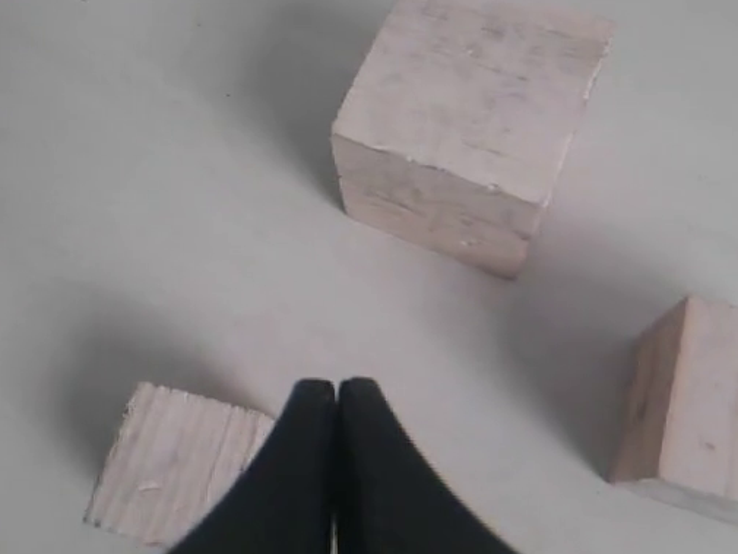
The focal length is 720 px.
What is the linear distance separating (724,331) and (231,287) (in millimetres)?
190

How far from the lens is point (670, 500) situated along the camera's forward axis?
10.62 inches

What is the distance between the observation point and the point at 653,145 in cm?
32.5

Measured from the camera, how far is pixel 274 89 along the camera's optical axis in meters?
0.344

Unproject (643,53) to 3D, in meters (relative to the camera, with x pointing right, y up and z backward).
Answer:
(0.127, 0.104, -0.338)

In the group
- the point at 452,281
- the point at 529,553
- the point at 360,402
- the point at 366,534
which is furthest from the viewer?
the point at 452,281

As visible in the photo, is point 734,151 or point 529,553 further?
point 734,151

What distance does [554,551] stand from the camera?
0.280m

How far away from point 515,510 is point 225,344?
13.3 cm

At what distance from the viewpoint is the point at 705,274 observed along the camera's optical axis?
1.008ft

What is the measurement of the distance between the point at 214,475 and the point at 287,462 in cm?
15.7

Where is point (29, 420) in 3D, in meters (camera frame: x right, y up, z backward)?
(-0.144, -0.061, -0.305)

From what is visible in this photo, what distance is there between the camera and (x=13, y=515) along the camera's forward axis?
29.4 centimetres

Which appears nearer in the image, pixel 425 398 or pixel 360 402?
pixel 360 402

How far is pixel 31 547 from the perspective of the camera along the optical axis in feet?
0.952

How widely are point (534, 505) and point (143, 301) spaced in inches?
7.16

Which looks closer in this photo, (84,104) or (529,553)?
(529,553)

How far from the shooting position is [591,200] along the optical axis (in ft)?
1.045

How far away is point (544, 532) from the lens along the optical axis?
0.282m

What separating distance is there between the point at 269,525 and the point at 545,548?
23.0cm

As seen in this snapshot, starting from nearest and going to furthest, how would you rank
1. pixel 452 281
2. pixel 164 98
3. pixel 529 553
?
1. pixel 529 553
2. pixel 452 281
3. pixel 164 98

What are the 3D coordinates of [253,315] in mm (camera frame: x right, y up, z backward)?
(-50, -17, -312)

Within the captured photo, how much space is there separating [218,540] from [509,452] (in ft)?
0.761
